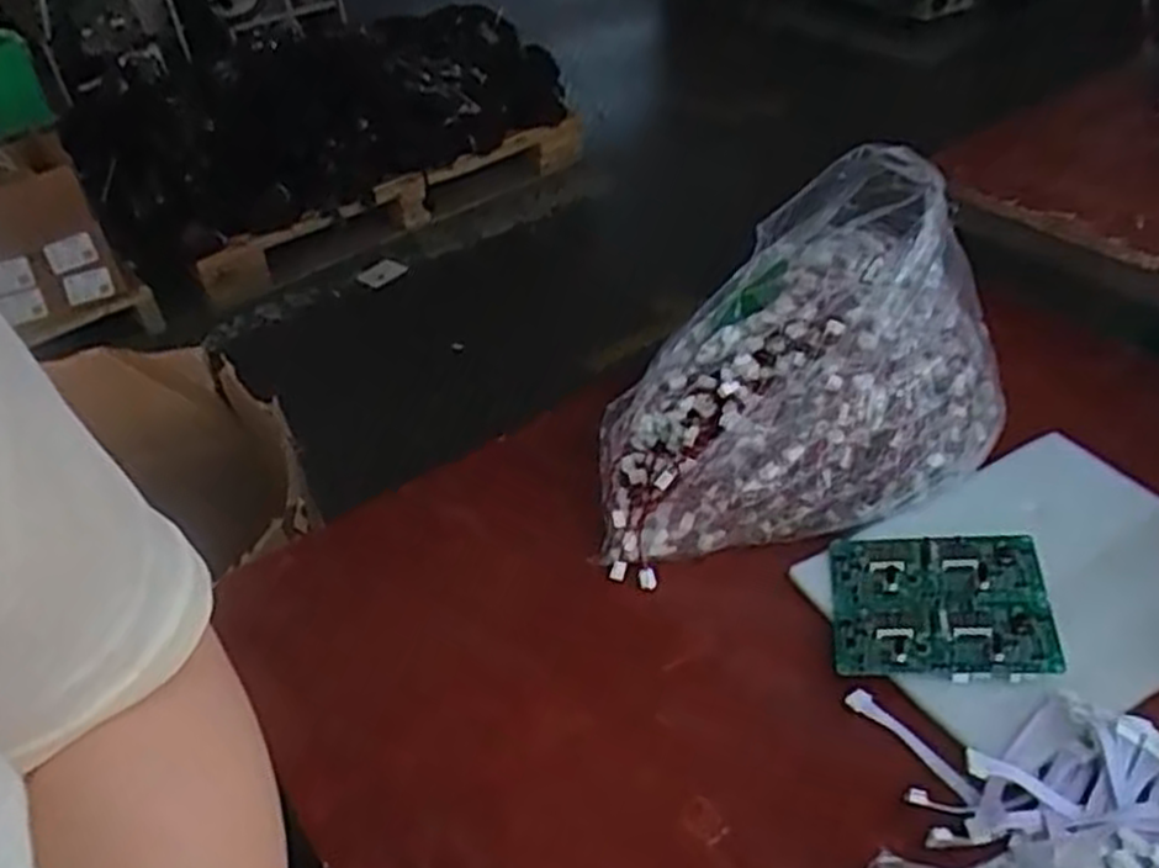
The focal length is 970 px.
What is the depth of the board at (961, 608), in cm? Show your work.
Endpoints: (831, 614), (1052, 608)
Physical size: about 15.0 cm
Size in the image = sqrt((1052 - 831)^2 + (614 - 608)^2) = 221 px
Depth = focal length * physical size / size in the image = 970 * 15.0 / 221 = 65.8 cm
